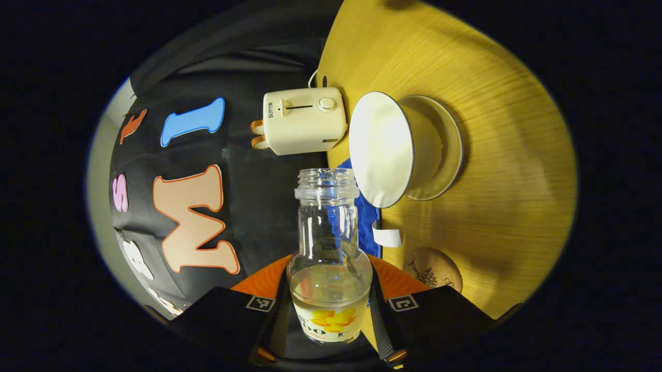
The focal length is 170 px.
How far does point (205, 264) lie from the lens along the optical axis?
1.180 ft

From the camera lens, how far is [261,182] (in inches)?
17.75

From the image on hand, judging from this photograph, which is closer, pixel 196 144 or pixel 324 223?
pixel 324 223

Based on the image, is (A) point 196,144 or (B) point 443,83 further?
(A) point 196,144

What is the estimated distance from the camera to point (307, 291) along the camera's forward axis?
8.3 cm

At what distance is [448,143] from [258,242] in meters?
0.503

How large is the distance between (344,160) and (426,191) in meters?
0.289

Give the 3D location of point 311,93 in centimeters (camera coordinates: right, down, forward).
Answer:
(-3.7, -20.9, 26.9)

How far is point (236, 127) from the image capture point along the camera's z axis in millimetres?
433

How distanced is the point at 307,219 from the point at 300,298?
0.060m

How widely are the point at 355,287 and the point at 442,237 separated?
0.334 ft

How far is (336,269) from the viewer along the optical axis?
88mm

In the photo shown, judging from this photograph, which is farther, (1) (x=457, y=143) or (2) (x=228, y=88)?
(2) (x=228, y=88)

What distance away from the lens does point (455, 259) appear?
4.11 inches

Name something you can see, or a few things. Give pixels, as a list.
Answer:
- worktop [491, 129]
- open teacup [382, 150]

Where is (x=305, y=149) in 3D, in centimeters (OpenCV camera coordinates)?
(-6.3, -11.2, 39.9)

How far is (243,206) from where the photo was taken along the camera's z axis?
1.411 feet

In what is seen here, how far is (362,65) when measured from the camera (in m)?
0.203
